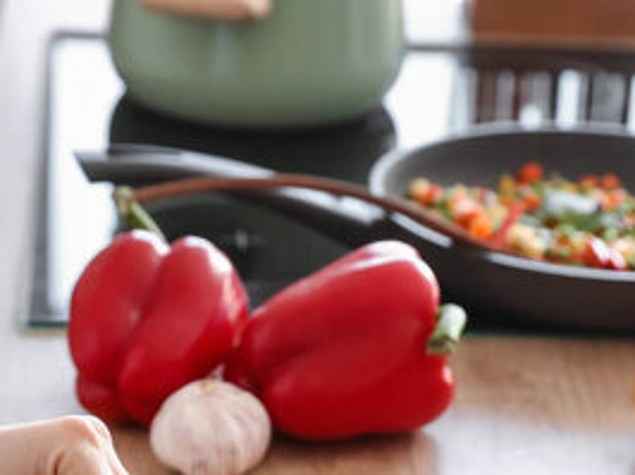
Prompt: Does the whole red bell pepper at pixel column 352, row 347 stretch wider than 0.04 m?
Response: Yes.

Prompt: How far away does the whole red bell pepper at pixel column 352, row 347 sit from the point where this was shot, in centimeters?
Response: Somewhere near 129.1 cm.

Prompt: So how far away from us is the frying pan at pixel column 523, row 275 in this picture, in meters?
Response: It's about 1.400 m away.

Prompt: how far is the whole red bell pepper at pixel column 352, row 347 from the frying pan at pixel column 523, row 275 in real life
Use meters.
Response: Just about 0.148 m.

